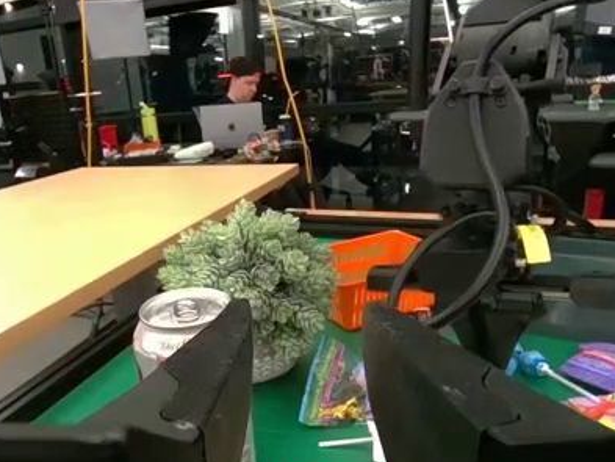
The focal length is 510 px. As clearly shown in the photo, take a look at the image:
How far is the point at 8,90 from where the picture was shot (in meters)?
2.26

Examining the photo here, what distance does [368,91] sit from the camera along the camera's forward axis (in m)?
3.46

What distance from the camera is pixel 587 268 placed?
45.6 centimetres

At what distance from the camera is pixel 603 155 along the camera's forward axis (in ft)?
3.36

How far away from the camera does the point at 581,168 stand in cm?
103.3

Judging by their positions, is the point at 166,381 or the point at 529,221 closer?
the point at 166,381

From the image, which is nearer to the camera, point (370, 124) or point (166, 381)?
point (166, 381)

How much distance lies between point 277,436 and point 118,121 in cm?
294.3

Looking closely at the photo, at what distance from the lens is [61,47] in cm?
302.2

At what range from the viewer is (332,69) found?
343.6 centimetres

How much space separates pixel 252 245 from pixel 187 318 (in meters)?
0.12

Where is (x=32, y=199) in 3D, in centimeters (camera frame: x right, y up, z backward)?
(-63.7, 7.3, -110.4)

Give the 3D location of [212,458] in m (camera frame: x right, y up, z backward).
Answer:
(-0.012, -0.028, -0.061)

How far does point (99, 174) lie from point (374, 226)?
898 millimetres

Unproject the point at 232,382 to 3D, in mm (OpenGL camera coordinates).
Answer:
(-11, -22, -72)

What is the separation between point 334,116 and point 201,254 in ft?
10.19

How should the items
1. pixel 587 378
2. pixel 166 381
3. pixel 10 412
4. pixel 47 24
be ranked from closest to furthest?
pixel 166 381, pixel 10 412, pixel 587 378, pixel 47 24

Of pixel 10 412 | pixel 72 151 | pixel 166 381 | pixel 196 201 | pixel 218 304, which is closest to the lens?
pixel 166 381

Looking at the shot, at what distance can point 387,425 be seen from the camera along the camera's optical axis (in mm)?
93

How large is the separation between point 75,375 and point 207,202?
56.1 centimetres

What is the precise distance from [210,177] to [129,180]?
0.22m

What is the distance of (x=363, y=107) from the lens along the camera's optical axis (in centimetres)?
336.3

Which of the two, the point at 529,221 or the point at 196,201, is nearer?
the point at 529,221
